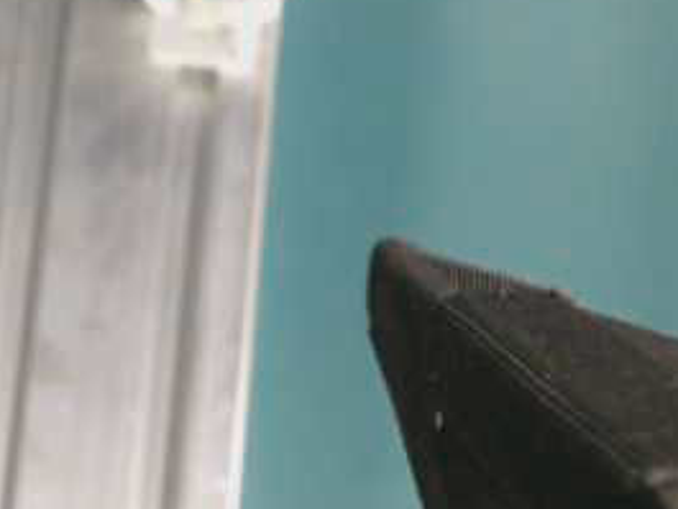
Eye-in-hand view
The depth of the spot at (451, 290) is 13.7cm.
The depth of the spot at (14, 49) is 31.2cm.
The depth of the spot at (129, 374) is 30.4cm.
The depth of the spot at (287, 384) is 33.3cm.
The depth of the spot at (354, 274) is 33.9cm.
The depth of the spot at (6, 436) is 29.8cm.
